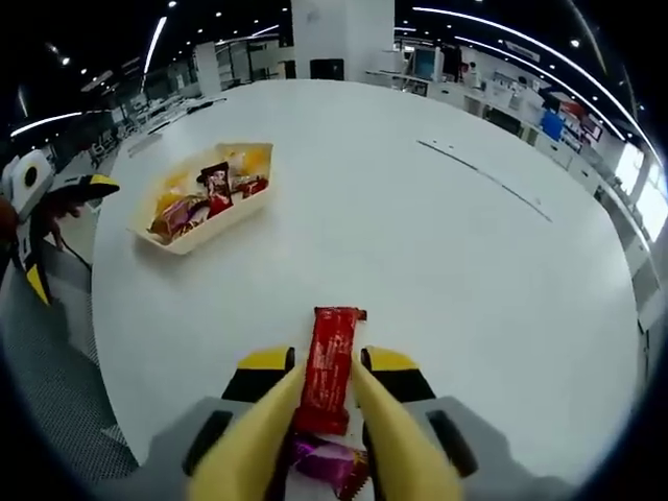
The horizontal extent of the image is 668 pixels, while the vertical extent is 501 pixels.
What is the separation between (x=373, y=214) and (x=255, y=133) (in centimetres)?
34.3

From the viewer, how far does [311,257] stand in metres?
0.189

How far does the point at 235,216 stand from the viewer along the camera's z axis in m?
0.196

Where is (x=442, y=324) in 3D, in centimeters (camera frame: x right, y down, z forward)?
(8.5, 5.4, 14.6)

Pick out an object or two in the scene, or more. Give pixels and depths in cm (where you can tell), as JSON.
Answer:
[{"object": "pale hexagonal tray", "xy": [188, 235], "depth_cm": 16.8}, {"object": "white round table", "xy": [502, 282], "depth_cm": 16.4}, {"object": "red foil-wrapped snack bar", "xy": [330, 365], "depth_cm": 11.7}, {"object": "purple-wrapped candy", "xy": [331, 458]}]

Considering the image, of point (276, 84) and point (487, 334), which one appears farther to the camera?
point (276, 84)

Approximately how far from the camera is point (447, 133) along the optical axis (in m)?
0.410

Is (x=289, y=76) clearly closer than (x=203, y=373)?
No

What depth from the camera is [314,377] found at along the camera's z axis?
11.2cm

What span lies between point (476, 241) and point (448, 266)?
0.058 m

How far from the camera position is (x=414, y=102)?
0.615 meters

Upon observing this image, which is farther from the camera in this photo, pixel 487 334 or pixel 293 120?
pixel 293 120

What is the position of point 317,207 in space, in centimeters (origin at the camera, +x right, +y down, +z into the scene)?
(-1.3, -4.9, 23.0)

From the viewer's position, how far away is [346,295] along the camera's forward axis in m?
0.165

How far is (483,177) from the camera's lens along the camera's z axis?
0.284 m

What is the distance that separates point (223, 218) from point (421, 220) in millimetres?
197

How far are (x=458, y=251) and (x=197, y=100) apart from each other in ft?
5.362

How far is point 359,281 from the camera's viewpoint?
17.3cm
